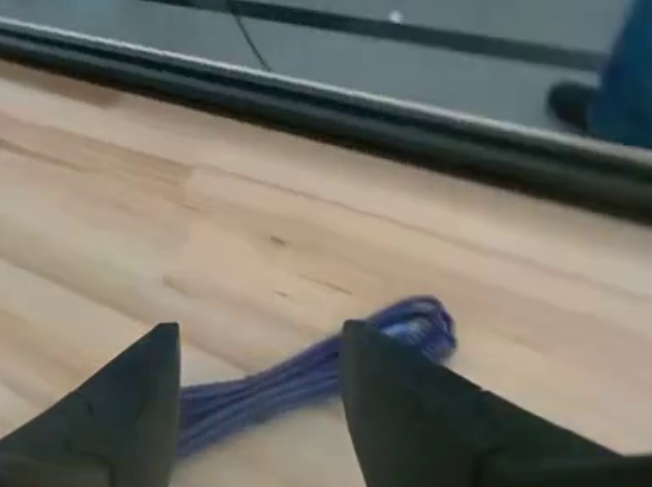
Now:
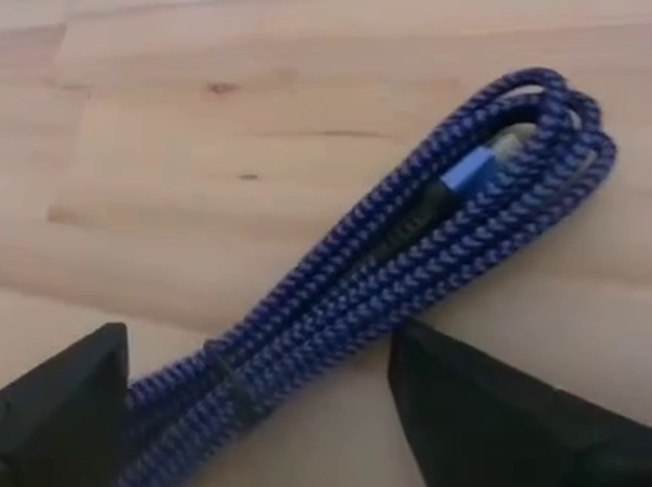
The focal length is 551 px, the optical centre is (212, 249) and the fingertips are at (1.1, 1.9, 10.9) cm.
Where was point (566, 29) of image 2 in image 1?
[456, 273]
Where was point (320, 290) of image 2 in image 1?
[311, 366]
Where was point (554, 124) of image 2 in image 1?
[436, 324]
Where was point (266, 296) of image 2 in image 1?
[283, 362]
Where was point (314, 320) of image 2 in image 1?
[306, 378]
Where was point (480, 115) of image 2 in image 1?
[405, 310]
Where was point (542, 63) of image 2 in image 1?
[436, 291]
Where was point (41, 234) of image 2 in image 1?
[155, 289]
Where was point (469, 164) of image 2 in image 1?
[396, 328]
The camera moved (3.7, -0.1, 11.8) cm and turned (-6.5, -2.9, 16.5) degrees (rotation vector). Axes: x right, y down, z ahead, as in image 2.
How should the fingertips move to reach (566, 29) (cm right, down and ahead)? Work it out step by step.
Same point in image 1: (456, 273)
Lens distortion: small
Without the rotation = (456, 273) rotated by (6.5, 2.9, -16.5) degrees = (480, 134)
Shift in y = 134 − 29 = 105 px
Pixels from centre = 134 − 249 = -115 px
Depth = (focal length × move down − pixels from centre × move ahead) ÷ shift = (551 × (-0.1) − (-115) × 11.8) ÷ 105 = (-55.1 − (-1357)) ÷ 105 = 1301.9 ÷ 105 = 12.4 cm
Right of the camera = (x − centre x) × depth ÷ focal length = (566 − 212) × 12.4 ÷ 551 = 8.0 cm
Down from the camera = (y − centre y) × depth ÷ focal length = (29 − 249) × 12.4 ÷ 551 = -5.0 cm
Offset = (right, down, depth) − fingertips = (8.0, -5.0, 12.4) − (1.1, 1.9, 10.9) = (6.9, -6.9, 1.5) cm
Would closing now pinch that exact spot? no
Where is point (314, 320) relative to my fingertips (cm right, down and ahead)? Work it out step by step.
Same point in image 1: (306, 378)
Lens distortion: too large to triangulate
Depth ≈ 10.9 cm
Right of the camera = (x − centre x) × depth ÷ focal length = (314 − 212) × 10.9 ÷ 551 = 2.0 cm
Down from the camera = (y − centre y) × depth ÷ focal length = (320 − 249) × 10.9 ÷ 551 = 1.4 cm
Offset = (right, down, depth) − fingertips = (2.0, 1.4, 10.9) − (1.1, 1.9, 10.9) = (0.9, -0.5, 0.0) cm
Would closing now pinch that exact spot? yes
